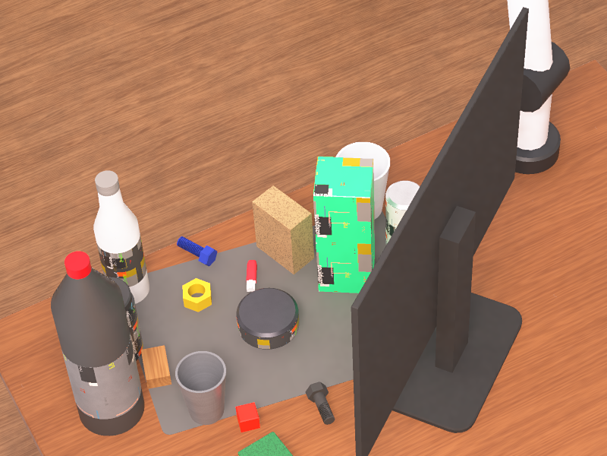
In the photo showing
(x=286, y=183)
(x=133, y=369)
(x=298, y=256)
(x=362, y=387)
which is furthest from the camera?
(x=286, y=183)

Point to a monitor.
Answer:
(441, 273)

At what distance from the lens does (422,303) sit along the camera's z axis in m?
1.998

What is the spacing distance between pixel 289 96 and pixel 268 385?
150.2 cm

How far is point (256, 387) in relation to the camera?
2.174 m

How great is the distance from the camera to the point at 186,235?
334.6cm

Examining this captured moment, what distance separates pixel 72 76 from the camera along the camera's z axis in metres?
3.663

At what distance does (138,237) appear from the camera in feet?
7.203

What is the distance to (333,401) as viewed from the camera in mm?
2156

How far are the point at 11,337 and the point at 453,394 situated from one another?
2.017ft

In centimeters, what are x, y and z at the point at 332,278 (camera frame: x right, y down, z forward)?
(4.0, 7.0, 224.9)

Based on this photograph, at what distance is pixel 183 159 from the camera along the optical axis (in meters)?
3.485

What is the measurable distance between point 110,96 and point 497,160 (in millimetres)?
1645

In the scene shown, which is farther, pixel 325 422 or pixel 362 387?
pixel 325 422

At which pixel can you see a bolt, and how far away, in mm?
[321, 401], 2132 mm

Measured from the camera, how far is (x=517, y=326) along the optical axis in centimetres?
220.9

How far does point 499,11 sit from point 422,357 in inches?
67.78

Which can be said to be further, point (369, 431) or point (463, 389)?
point (463, 389)

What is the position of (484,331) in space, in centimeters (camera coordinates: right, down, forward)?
(24.6, 14.1, 220.6)
